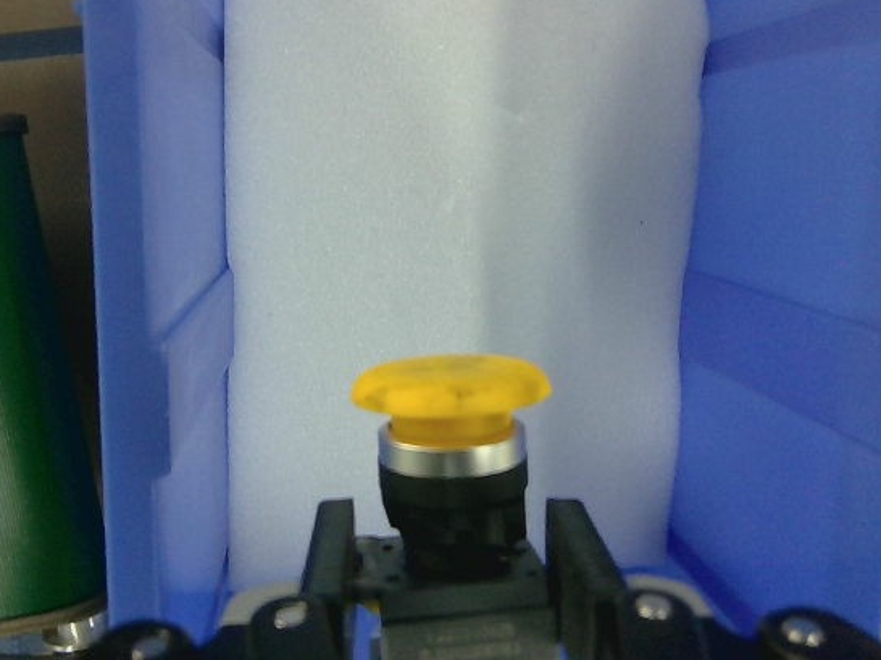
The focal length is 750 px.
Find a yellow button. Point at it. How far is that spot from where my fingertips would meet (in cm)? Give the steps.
Where the fingertips would meet: pixel (448, 542), depth ~ 16.0 cm
Yellow button: pixel (452, 402), depth ~ 14.9 cm
Forward = object depth - fingertip depth = 14.9 - 16.0 = -1.1 cm
Right of the fingertips ~ 0.0 cm
Down from the fingertips ~ -3.2 cm
Distance = sqrt(forward**2 + right**2 + down**2) = sqrt((-1.1)**2 + 0.0**2 + (-3.2)**2) = 3.4 cm
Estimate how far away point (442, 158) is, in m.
0.274
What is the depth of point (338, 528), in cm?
14.3
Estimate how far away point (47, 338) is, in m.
0.234
